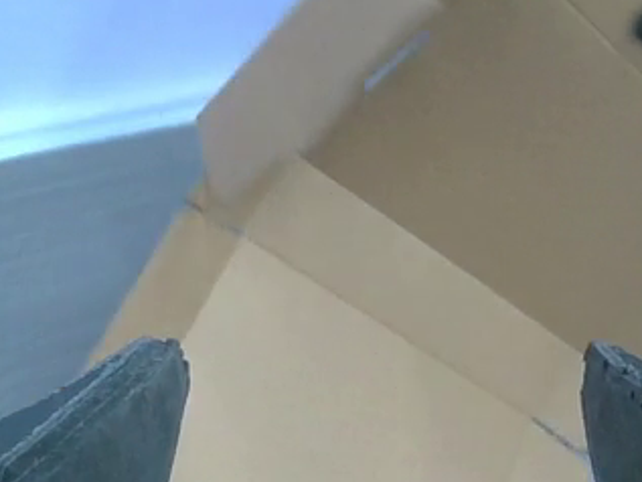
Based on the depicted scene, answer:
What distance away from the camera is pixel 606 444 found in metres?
0.13

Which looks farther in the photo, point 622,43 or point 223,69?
point 223,69

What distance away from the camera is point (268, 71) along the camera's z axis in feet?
1.27

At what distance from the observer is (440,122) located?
16.92 inches

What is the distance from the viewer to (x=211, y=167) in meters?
0.42

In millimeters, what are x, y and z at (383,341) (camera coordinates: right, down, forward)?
(41, 64, 507)

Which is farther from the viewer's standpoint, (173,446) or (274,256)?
(274,256)

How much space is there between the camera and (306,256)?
1.611ft

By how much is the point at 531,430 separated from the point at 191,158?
385mm

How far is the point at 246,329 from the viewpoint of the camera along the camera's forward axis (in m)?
0.48

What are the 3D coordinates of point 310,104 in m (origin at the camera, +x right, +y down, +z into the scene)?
(-0.004, -0.060, 0.353)

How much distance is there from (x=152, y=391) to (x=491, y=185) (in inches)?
13.85

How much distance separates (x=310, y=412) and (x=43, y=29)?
15.51 inches

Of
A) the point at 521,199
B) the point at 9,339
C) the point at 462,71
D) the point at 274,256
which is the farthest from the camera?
the point at 9,339

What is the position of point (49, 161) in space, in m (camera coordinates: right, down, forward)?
(-0.230, -0.068, 0.706)

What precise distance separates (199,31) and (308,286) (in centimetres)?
34.2

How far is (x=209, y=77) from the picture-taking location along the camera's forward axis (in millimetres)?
788

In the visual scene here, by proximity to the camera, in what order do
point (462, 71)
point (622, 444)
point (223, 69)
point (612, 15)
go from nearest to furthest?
point (622, 444) → point (612, 15) → point (462, 71) → point (223, 69)

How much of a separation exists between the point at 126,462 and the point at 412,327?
402 millimetres

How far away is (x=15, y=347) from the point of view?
598 mm

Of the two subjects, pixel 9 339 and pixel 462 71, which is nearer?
pixel 462 71

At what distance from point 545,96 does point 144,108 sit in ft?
1.51

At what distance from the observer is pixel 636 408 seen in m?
0.11
